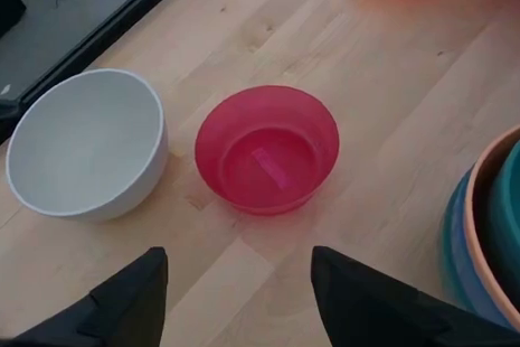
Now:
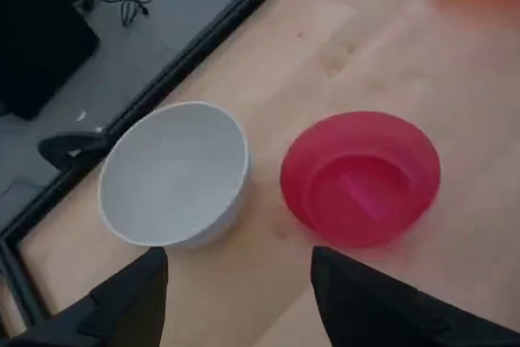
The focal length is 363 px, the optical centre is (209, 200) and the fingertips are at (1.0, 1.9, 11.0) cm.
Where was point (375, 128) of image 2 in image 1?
[286, 102]
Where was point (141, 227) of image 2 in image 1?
[51, 196]
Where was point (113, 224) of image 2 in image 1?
[21, 194]
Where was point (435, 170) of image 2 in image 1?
[335, 143]
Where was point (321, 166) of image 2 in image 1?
[237, 138]
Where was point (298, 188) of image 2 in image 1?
[213, 159]
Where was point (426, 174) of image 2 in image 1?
[328, 146]
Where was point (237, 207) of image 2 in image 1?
[153, 178]
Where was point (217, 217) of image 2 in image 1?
[127, 184]
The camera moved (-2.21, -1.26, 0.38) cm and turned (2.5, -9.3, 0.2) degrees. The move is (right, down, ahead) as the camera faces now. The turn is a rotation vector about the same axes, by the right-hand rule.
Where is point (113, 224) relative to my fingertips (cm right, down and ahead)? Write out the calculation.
Match in image 1: (21, 194)
Lens distortion: small
With the camera's turn undone = (21, 194) rotated by (-2.5, 9.3, -0.2) degrees = (90, 210)
Disparity in x = 90 - 113 = -23 px
Pixels from centre = 90 - 209 = -119 px
Depth = (focal length * move right - pixels from centre * move ahead) / disparity = (363 * (-2.21) - (-119) * 0.38) / (-23) = (-802.23 - (-45.22)) / (-23) = -757.01 / (-23) = 32.9 cm
Right of the camera = (x - centre x) * depth / focal length = (113 - 209) * 32.9 / 363 = -8.7 cm
Down from the camera = (y - centre y) * depth / focal length = (224 - 200) * 32.9 / 363 = 2.2 cm
From the fingertips = (right, down, depth) - fingertips = (-8.7, 2.2, 32.9) - (1.0, 1.9, 11.0) = (-9.7, 0.3, 21.9) cm
Between the fingers? no
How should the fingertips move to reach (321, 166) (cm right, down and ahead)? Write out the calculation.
Match in image 1: (237, 138)
Lens distortion: small
With the camera's turn undone = (237, 138) rotated by (-2.5, 9.3, -0.2) degrees = (297, 153)
Disparity in x = 297 - 321 = -24 px
Pixels from centre = 297 - 209 = 88 px
Depth = (focal length * move right - pixels from centre * move ahead) / disparity = (363 * (-2.21) - 88 * 0.38) / (-24) = (-802.23 - 33.44) / (-24) = -835.67 / (-24) = 34.8 cm
Right of the camera = (x - centre x) * depth / focal length = (321 - 209) * 34.8 / 363 = 10.7 cm
Down from the camera = (y - centre y) * depth / focal length = (166 - 200) * 34.8 / 363 = -3.3 cm
From the fingertips = (right, down, depth) - fingertips = (10.7, -3.3, 34.8) - (1.0, 1.9, 11.0) = (9.7, -5.2, 23.8) cm
Between the fingers? no
